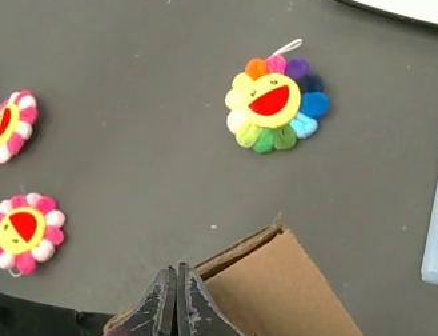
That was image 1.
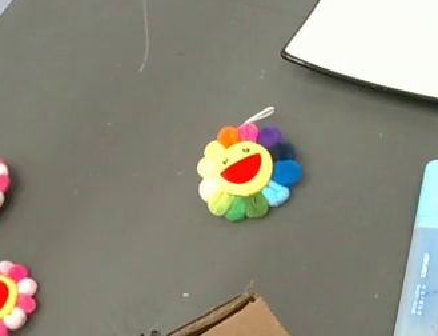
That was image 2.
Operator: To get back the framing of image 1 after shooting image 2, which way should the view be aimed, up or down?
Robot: Down
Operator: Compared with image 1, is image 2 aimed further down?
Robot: No
